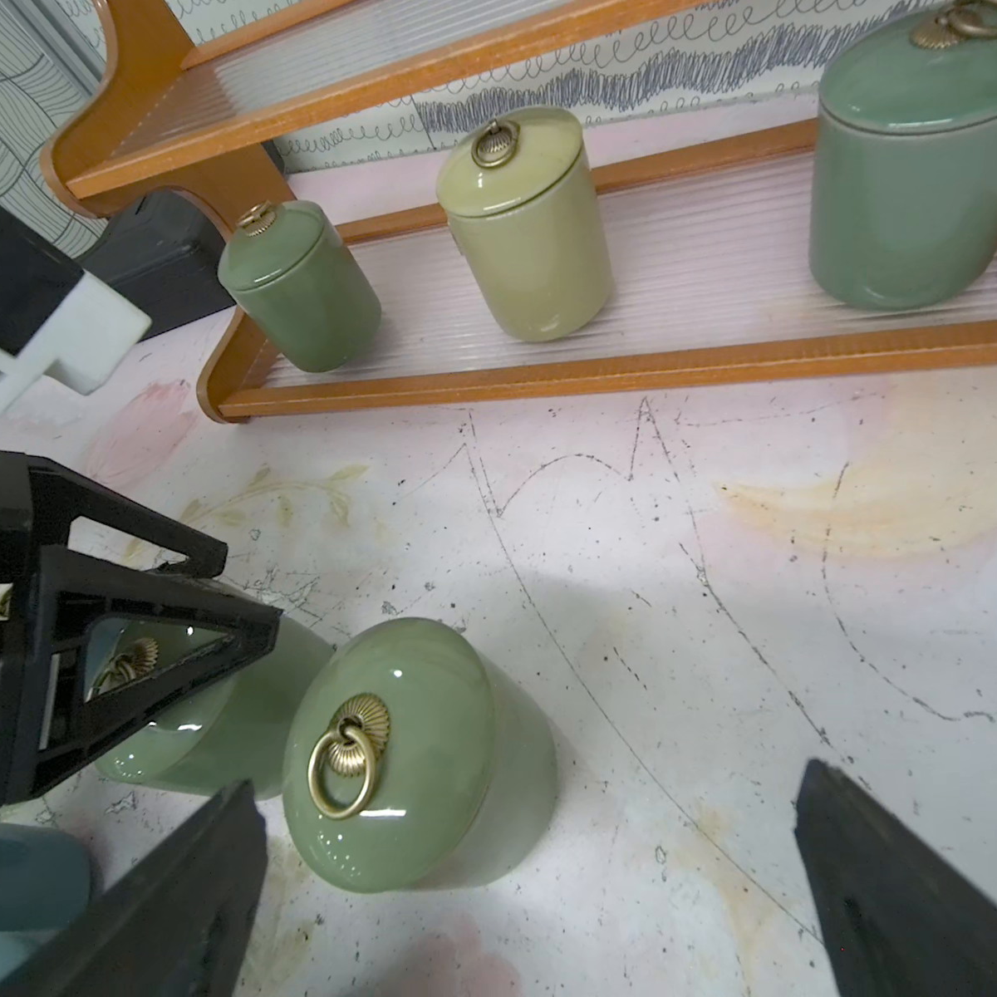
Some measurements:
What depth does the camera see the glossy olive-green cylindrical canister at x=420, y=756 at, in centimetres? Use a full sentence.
The depth of the glossy olive-green cylindrical canister at x=420, y=756 is 16.0 centimetres.

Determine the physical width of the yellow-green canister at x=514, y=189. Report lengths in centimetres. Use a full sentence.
The width of the yellow-green canister at x=514, y=189 is 7.5 centimetres.

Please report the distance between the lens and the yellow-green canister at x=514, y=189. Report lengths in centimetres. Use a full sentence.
The yellow-green canister at x=514, y=189 has a depth from the camera of 26.1 centimetres.

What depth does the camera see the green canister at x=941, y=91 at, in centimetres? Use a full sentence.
From the lens, the green canister at x=941, y=91 is about 19.7 centimetres away.

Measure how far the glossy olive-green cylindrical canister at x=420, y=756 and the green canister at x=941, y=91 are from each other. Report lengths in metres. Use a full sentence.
The distance of the glossy olive-green cylindrical canister at x=420, y=756 from the green canister at x=941, y=91 is about 0.272 metres.

